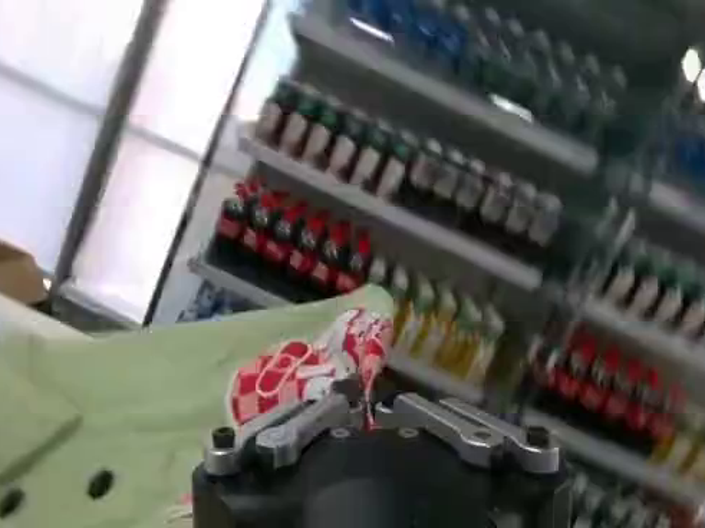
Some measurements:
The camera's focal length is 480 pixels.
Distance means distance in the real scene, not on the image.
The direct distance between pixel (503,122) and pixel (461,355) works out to 0.64 metres.
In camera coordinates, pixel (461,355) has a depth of 1.34 metres.
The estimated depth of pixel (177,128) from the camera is 1.88 metres.
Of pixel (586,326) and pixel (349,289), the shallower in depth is pixel (349,289).
